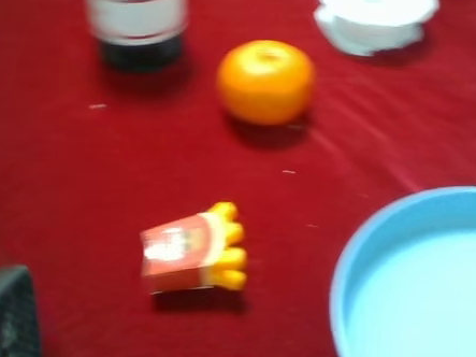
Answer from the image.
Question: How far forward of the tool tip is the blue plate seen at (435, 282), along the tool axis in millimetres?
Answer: 271 millimeters

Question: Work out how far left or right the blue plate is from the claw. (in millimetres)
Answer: right 119 millimeters

